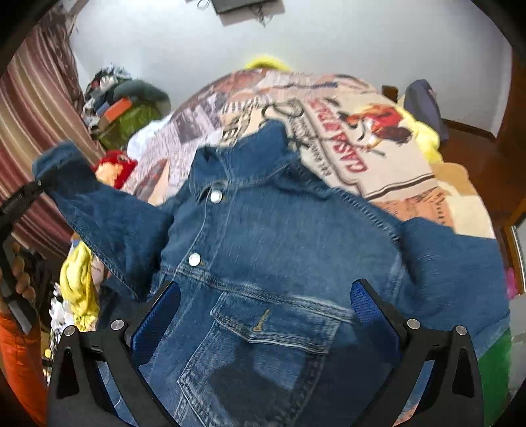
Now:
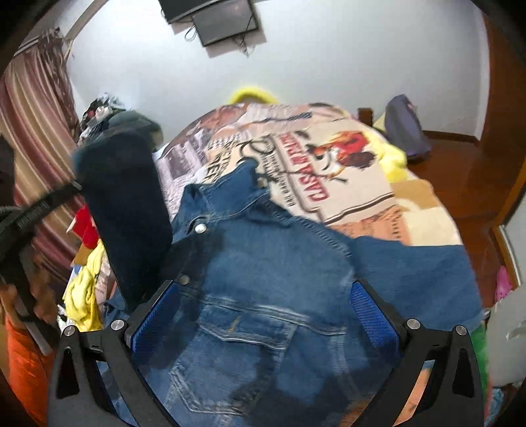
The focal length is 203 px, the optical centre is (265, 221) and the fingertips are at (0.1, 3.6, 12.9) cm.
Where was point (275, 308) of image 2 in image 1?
[314, 301]
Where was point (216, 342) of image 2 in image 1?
[236, 342]
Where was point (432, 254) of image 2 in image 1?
[473, 245]
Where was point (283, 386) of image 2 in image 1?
[326, 399]
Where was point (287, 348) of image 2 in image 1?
[329, 351]
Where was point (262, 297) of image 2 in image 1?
[295, 285]
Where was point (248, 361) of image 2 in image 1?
[280, 368]
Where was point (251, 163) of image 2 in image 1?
[279, 123]
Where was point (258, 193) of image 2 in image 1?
[290, 156]
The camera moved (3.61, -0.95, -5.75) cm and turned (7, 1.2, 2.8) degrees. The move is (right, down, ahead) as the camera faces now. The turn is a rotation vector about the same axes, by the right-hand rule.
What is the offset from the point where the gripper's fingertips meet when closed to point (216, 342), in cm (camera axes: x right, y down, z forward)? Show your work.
Same point in image 1: (236, 342)
Lens distortion: too large to triangulate
Depth ≈ 21.0 cm
Right of the camera ≈ -6.0 cm
Down from the camera ≈ 14.8 cm
From the fingertips = (right, down, depth) - fingertips = (-6.0, 14.8, 21.0) - (0.1, 3.6, 12.9) = (-6.1, 11.2, 8.1) cm
Is that point where the fingertips would close? no
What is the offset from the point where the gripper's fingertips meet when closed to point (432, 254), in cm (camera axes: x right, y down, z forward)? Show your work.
Same point in image 1: (473, 245)
Lens distortion: too large to triangulate
Depth ≈ 20.4 cm
Right of the camera ≈ 22.8 cm
Down from the camera ≈ 4.5 cm
From the fingertips = (right, down, depth) - fingertips = (22.8, 4.5, 20.4) - (0.1, 3.6, 12.9) = (22.7, 0.9, 7.5) cm
Is that point where the fingertips would close? no
